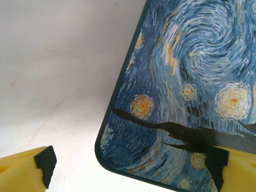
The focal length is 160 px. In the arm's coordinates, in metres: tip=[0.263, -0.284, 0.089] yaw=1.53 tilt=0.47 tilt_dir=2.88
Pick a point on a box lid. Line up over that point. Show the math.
Box lid: at (188, 80)
Where the gripper would land: (131, 153)
Offset right in the image ≈ 0.032 m
Offset up in the image ≈ 0.043 m
Image right, in the arm's axes = (cos(yaw), sin(yaw)) = (cos(1.53), sin(1.53)) = (0.041, 0.999)
Image up, in the arm's axes = (-sin(yaw), cos(yaw)) = (-0.999, 0.041)
Move = offset right * image right + offset up * image up = 0.032 * (0.041, 0.999) + 0.043 * (-0.999, 0.041) = (-0.042, 0.034) m
Goal = tip + move = (0.263, -0.284) + (-0.042, 0.034) = (0.221, -0.250) m
Distance to move = sqrt((-0.042)^2 + 0.034^2) = 0.054 m
Lined up before the move (within 0.02 m)? 0.054 >= 0.02, so no
